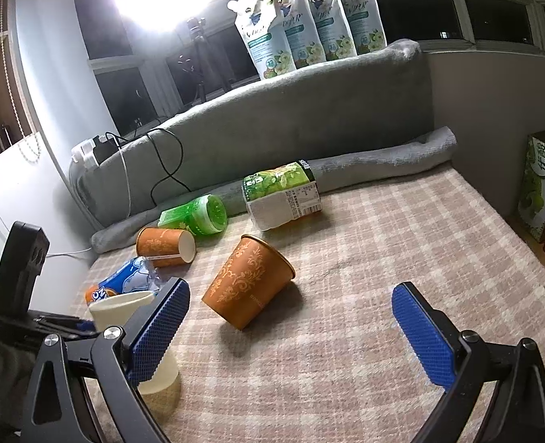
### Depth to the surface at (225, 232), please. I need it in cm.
40.8 centimetres

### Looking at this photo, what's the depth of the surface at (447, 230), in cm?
23.7 centimetres

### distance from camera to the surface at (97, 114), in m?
0.626 metres

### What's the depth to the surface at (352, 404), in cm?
14.4 centimetres

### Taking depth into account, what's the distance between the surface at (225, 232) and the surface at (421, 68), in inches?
16.9 inches

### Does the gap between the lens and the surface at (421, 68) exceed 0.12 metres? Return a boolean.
true

